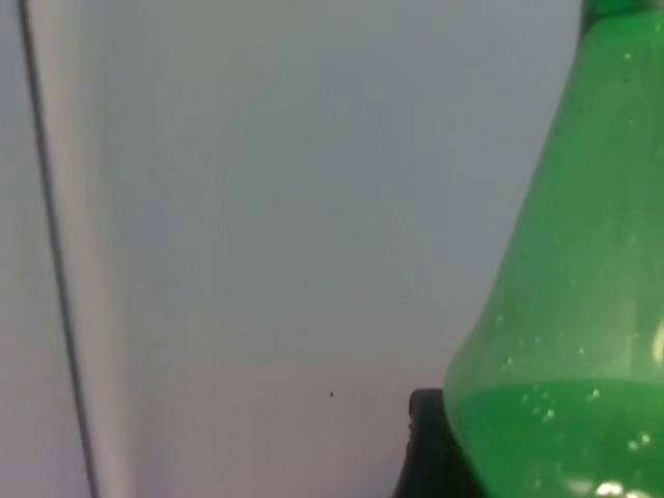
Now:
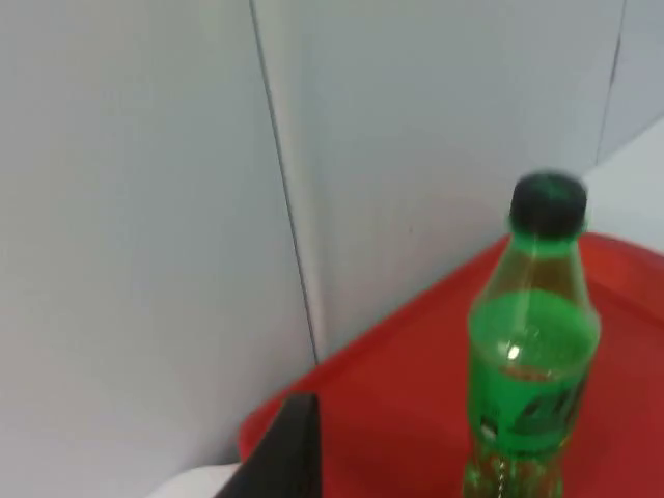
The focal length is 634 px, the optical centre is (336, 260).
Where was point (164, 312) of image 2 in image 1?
out of view
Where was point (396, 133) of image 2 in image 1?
[308, 177]
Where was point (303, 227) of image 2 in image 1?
[97, 311]
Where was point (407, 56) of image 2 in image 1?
[324, 39]
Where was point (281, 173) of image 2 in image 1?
[44, 172]
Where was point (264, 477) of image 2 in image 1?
on the gripper
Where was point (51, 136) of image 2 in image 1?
out of view
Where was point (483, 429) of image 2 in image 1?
out of view
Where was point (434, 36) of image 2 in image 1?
[371, 28]
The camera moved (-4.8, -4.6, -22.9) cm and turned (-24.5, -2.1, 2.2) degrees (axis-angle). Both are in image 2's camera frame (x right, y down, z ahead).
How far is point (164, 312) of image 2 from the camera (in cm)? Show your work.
Match in image 1: out of view, so can't triangulate
Depth by eye ≈ 37.6 cm
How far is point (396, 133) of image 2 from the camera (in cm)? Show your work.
Match in image 1: (308, 177)
Lens distortion: small
Without the rotation = (308, 177) rotated by (24.5, 2.1, -2.2) degrees = (319, -134)
Shift in y = -134 − 133 = -267 px
Pixels from centre = -134 − 260 = -394 px
Depth = (focal length × move down − pixels from centre × move ahead) ÷ shift = (634 × (-4.6) − (-394) × (-22.9)) ÷ (-267) = (-2916.4 − 9022.6) ÷ (-267) = -11939 ÷ (-267) = 44.7 cm
